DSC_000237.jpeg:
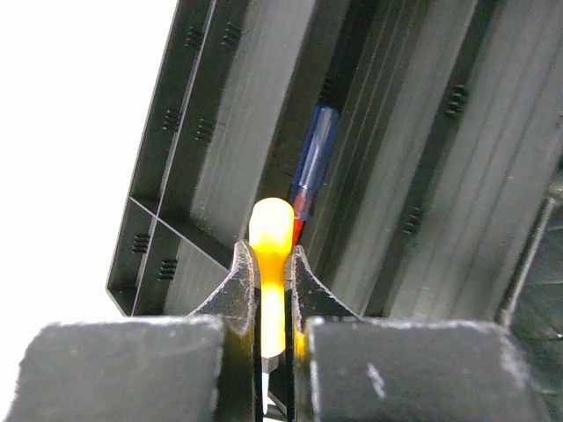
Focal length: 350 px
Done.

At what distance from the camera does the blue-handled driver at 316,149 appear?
Roughly 23.8 centimetres.
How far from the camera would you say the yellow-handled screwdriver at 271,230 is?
It's about 13.0 centimetres away.
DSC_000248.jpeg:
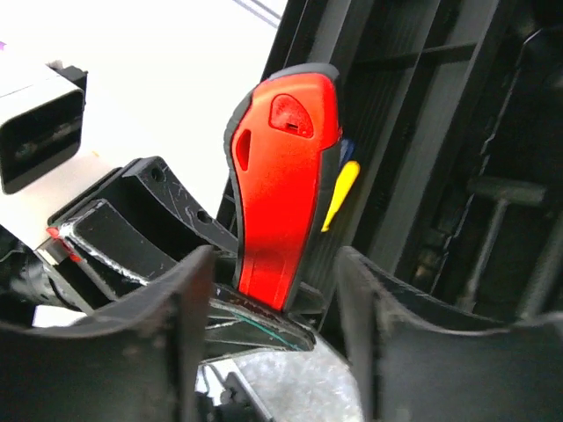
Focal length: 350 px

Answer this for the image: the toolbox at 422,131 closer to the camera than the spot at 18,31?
yes
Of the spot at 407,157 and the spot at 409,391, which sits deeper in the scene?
I'd go with the spot at 407,157.
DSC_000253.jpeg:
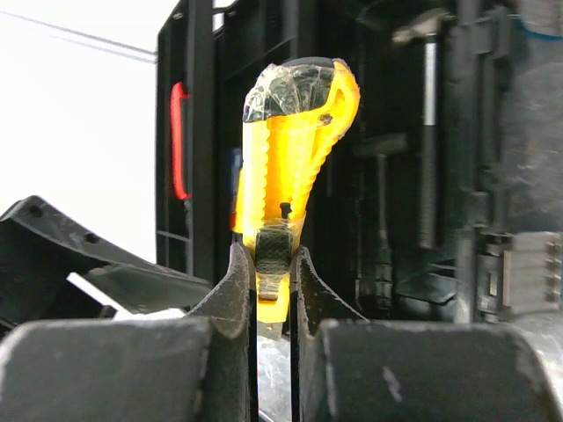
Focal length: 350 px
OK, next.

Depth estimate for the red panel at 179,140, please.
Roughly 42.8 centimetres from the viewpoint.
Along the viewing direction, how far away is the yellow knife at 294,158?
I'd estimate 11.4 centimetres.
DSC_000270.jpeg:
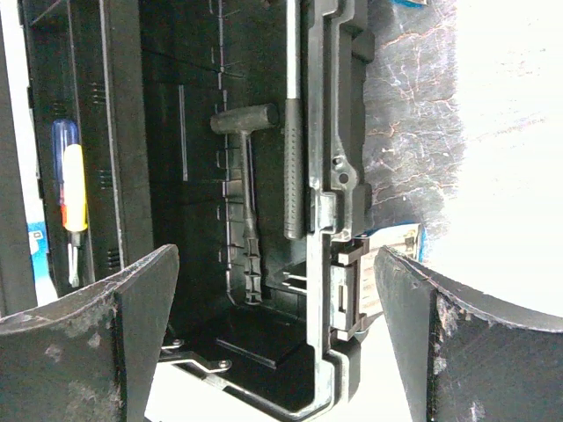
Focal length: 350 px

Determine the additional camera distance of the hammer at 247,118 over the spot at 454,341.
My estimate is 24.6 centimetres.
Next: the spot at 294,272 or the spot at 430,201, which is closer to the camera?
The spot at 294,272 is nearer.
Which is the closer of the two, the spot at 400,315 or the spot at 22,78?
That's the spot at 400,315.
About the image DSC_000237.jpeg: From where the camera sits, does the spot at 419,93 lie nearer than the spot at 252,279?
no
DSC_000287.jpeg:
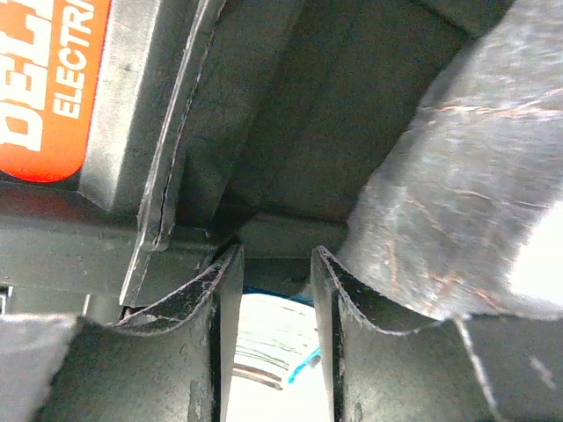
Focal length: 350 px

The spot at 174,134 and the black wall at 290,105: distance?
Somewhere around 4.9 centimetres.
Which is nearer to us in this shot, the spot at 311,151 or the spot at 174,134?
The spot at 174,134 is closer to the camera.
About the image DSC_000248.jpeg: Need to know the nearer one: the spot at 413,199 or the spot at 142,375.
The spot at 142,375 is closer.
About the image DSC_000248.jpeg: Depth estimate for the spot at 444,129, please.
The spot at 444,129 sits about 29.7 centimetres away.
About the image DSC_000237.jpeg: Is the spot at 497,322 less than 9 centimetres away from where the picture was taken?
no
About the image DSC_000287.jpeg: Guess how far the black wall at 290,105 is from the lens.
Approximately 13.0 centimetres.
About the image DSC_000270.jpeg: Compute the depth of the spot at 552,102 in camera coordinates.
It's roughly 21.5 centimetres from the lens.
